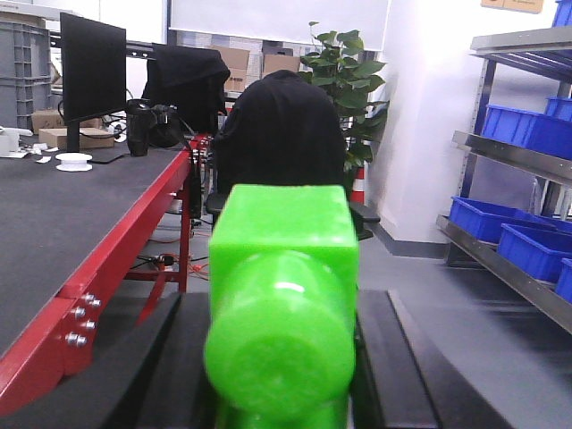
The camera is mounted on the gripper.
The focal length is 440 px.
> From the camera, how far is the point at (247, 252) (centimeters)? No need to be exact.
around 9 cm
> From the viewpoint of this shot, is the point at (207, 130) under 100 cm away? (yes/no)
no
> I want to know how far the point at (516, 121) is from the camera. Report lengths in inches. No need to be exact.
around 83 in
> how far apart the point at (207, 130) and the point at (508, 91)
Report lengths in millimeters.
around 1770 mm
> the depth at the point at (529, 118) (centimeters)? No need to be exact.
around 203 cm
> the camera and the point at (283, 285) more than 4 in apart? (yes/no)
no
